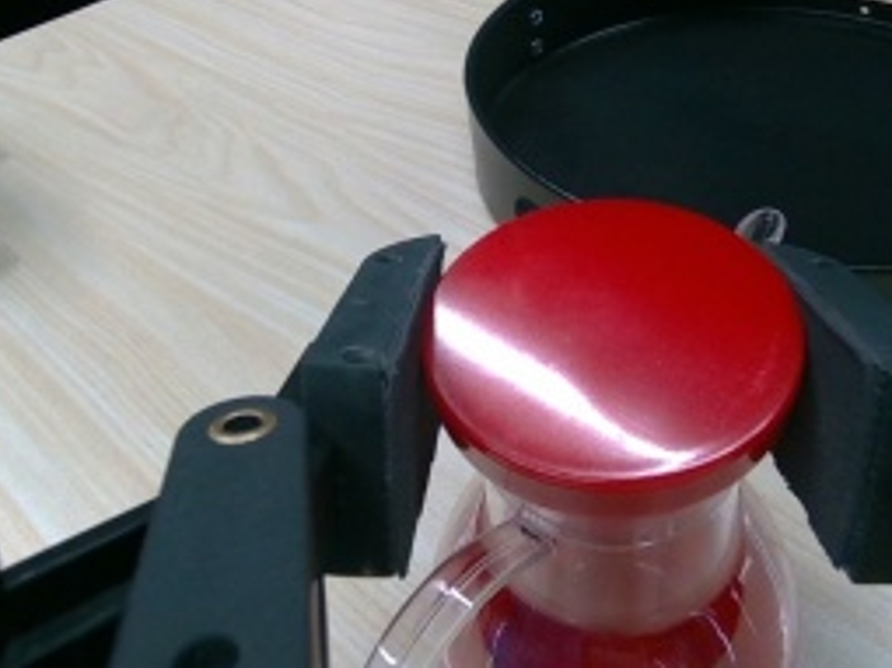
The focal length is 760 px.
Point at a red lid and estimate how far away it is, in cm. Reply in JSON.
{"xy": [617, 344], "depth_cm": 8.1}
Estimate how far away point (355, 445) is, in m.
0.072
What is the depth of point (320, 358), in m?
0.071
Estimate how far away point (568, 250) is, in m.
0.092
